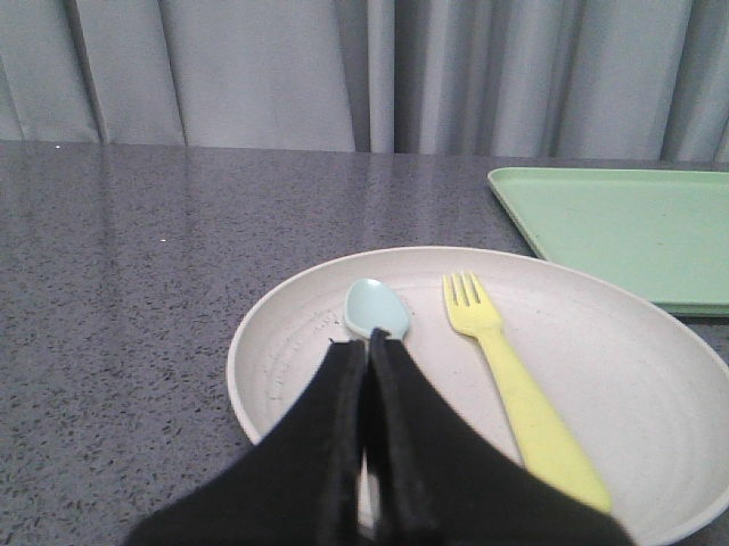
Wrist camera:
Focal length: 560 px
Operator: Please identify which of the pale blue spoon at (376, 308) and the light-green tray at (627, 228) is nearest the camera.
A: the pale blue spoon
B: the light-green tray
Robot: A
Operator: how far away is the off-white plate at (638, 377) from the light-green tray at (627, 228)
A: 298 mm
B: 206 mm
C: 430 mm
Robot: B
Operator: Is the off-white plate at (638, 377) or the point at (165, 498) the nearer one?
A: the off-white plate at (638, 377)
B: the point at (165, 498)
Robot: B
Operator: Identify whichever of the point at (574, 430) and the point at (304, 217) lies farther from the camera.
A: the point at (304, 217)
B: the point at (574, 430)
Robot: A
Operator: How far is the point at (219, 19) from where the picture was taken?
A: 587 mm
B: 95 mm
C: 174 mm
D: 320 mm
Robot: A
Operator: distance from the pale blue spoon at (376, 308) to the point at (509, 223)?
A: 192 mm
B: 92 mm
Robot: A
